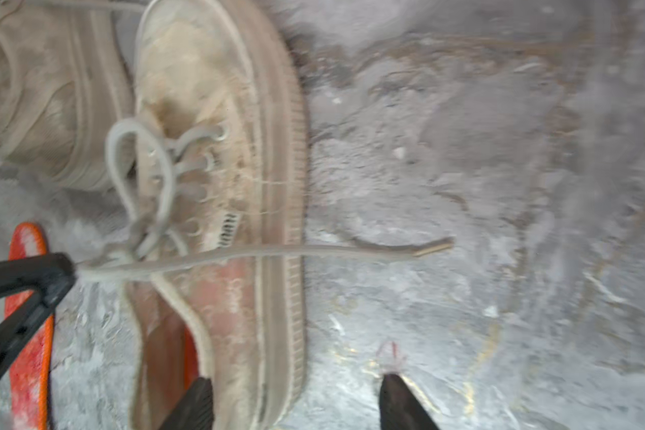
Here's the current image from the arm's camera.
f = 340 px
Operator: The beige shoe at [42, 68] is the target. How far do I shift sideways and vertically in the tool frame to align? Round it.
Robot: 17cm left, then 6cm up
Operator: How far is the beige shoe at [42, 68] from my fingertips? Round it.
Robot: 25cm
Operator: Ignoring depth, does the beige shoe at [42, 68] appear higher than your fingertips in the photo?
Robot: yes
